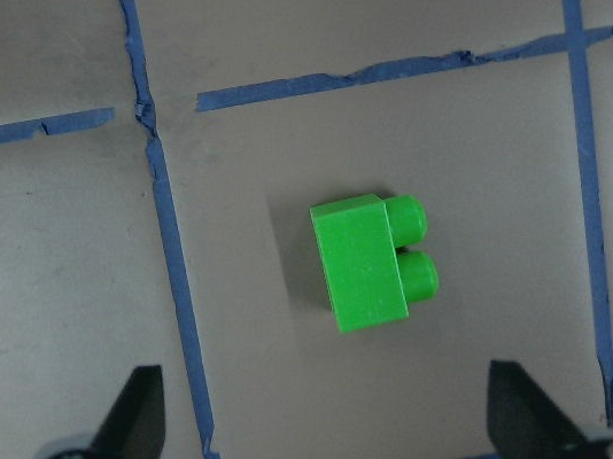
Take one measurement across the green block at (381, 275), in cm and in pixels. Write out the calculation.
Real span ≈ 6.7 cm
Endpoints: (363, 195), (392, 320)
Span in the image = √((392 − 363)² + (320 − 195)²) = 128 px
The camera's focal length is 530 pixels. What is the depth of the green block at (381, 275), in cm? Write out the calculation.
Depth = focal length × real span ÷ span in the image = 530 × 6.7 ÷ 128 = 27.7 cm
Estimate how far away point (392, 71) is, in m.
0.295
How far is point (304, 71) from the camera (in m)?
0.295
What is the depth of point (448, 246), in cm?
30.6
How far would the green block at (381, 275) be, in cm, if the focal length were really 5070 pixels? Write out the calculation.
Depth = focal length × real span ÷ span in the image = 5070 × 6.7 ÷ 128 = 265.4 cm
